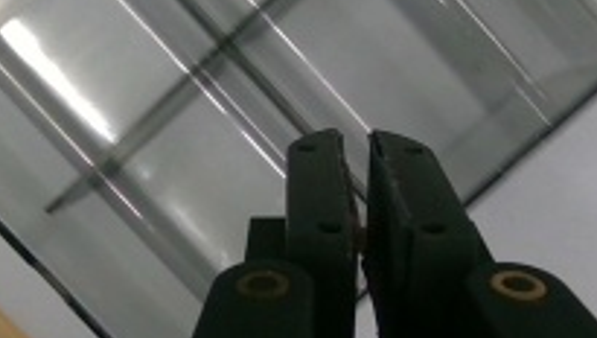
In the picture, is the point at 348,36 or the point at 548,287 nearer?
the point at 548,287

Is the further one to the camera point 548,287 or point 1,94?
point 1,94

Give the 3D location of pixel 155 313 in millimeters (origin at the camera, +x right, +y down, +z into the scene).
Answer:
(-41, 41, 182)

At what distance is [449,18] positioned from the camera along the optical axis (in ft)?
0.55

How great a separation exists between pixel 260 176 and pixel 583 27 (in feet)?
0.31

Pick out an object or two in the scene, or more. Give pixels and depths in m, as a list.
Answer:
- box (167, 4): 0.169 m

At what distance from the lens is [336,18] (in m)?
0.17

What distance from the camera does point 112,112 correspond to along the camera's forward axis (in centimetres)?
17.4

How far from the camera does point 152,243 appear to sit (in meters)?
0.18

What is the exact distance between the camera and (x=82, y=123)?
175 mm

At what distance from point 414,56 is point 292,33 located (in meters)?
0.03

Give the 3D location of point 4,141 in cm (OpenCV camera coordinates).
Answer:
(-8.2, -0.8, 17.6)

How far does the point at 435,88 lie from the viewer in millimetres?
171

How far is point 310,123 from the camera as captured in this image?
0.567ft

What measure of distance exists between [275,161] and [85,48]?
2.36 inches

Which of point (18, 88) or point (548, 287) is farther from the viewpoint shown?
point (18, 88)

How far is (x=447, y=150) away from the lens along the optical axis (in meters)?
0.17

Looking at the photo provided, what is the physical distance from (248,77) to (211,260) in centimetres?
5.3
